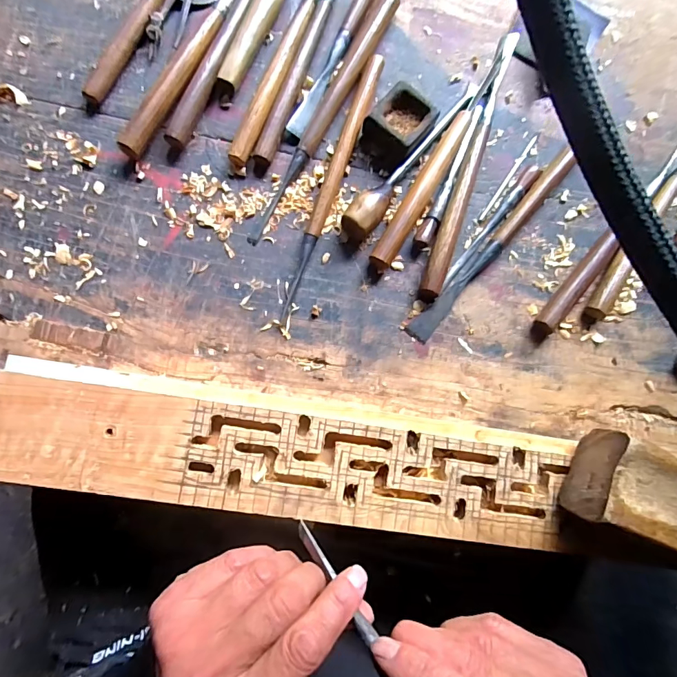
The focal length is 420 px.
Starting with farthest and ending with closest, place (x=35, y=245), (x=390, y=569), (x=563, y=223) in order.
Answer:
(x=390, y=569) → (x=563, y=223) → (x=35, y=245)

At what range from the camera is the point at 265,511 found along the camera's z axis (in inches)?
11.53

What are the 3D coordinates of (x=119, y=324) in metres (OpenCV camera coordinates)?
(-0.170, -0.011, 0.327)

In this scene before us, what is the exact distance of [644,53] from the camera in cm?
40.8

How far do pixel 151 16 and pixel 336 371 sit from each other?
0.331 m

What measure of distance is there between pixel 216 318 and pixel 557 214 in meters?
0.311

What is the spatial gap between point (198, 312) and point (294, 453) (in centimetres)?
13.5

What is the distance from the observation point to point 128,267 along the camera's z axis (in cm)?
33.5

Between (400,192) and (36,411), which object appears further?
(400,192)

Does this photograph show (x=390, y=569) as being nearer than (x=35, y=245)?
No

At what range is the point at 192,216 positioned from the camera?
13.62 inches

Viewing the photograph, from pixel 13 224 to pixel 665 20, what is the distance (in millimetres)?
625

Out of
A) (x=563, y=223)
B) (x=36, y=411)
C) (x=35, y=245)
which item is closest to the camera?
(x=36, y=411)

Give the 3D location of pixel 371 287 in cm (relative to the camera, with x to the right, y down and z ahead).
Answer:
(2.8, -4.2, 35.3)

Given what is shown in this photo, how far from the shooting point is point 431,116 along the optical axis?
0.349 metres

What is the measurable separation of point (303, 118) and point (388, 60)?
10.0 centimetres

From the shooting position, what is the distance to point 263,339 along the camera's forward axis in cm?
33.8

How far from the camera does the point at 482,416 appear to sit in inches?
13.60

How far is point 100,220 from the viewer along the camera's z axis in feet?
1.111

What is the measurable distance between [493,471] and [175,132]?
1.181ft

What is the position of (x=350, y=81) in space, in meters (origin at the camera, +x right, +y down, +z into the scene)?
(0.010, -0.221, 0.362)

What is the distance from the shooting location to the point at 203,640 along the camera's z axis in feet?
0.698
